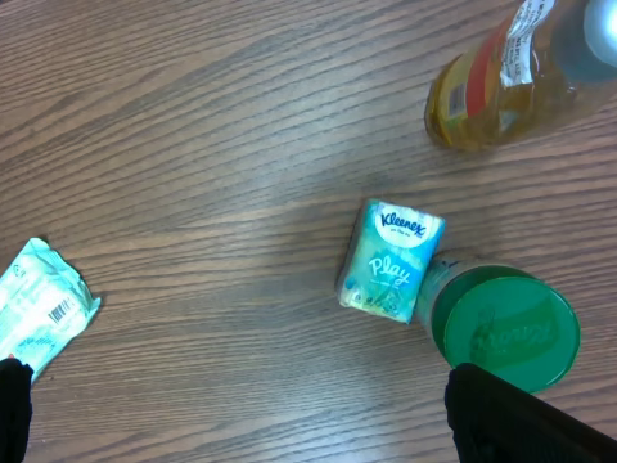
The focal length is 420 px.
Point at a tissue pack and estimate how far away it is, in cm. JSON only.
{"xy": [396, 236], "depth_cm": 26.6}
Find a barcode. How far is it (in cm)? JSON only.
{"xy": [459, 91], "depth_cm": 22.0}
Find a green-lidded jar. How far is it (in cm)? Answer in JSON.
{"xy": [499, 320], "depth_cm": 21.4}
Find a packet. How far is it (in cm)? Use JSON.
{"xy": [39, 306], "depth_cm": 33.3}
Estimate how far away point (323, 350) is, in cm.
31.4
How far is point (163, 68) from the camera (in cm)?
30.9
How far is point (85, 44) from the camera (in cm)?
31.7
